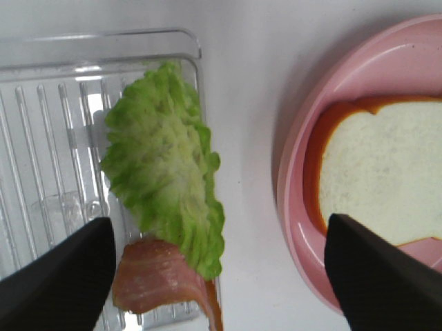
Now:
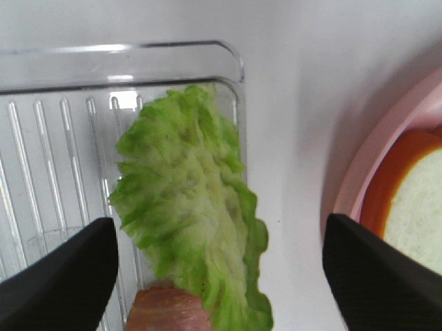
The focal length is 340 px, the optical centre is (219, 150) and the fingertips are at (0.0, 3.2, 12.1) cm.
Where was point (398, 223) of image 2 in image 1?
[329, 174]
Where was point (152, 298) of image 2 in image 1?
[137, 251]
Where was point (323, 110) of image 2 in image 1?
[267, 89]
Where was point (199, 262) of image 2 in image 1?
[175, 216]
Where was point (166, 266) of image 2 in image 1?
[149, 222]
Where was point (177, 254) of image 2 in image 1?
[157, 211]
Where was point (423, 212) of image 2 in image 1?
[347, 165]
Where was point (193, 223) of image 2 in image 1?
[169, 182]
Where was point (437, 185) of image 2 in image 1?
[356, 142]
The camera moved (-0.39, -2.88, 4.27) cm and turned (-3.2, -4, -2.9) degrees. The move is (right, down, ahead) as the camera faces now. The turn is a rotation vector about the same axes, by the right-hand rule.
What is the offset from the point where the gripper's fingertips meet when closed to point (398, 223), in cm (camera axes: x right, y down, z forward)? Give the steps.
In image 1: (329, 174)
Lens distortion: small
With the camera's turn undone = (329, 174) rotated by (3.2, 4, 2.9) degrees = (355, 162)
Disparity in y = 162 - 223 = -61 px
Pixels from centre = 162 - 150 = 12 px
Depth = (focal length * move down - pixels from centre * move ahead) / disparity = (340 * (-2.88) - 12 * 4.27) / (-61) = (-979.2 - 51.24) / (-61) = -1030.44 / (-61) = 16.9 cm
Right of the camera = (x - centre x) * depth / focal length = (398 - 219) * 16.9 / 340 = 8.9 cm
Down from the camera = (y - centre y) * depth / focal length = (223 - 150) * 16.9 / 340 = 3.6 cm
Offset = (right, down, depth) - fingertips = (8.9, 3.6, 16.9) - (0.0, 3.2, 12.1) = (8.9, 0.4, 4.8) cm
Is that point where the fingertips would close? no
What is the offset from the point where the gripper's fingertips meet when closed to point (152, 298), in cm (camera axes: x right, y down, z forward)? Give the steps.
In image 1: (137, 251)
Lens distortion: small
With the camera's turn undone = (137, 251) rotated by (3.2, 4, 2.9) degrees = (158, 226)
Disparity in y = 226 - 298 = -72 px
Pixels from centre = 226 - 150 = 76 px
Depth = (focal length * move down - pixels from centre * move ahead) / disparity = (340 * (-2.88) - 76 * 4.27) / (-72) = (-979.2 - 324.52) / (-72) = -1303.72 / (-72) = 18.1 cm
Right of the camera = (x - centre x) * depth / focal length = (152 - 219) * 18.1 / 340 = -3.6 cm
Down from the camera = (y - centre y) * depth / focal length = (298 - 150) * 18.1 / 340 = 7.9 cm
Offset = (right, down, depth) - fingertips = (-3.6, 7.9, 18.1) - (0.0, 3.2, 12.1) = (-3.6, 4.7, 6.0) cm
Is that point where the fingertips would close? no
